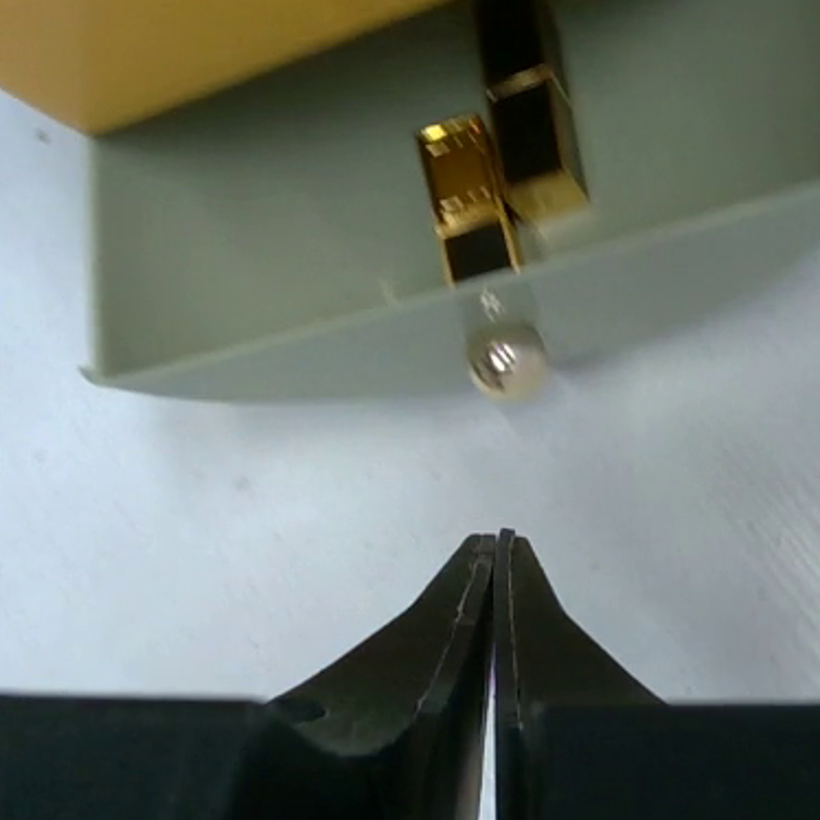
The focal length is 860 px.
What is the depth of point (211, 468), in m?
0.321
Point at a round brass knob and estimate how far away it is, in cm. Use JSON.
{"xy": [511, 362], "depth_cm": 24.1}
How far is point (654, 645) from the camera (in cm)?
26.8
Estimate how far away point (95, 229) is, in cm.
24.1
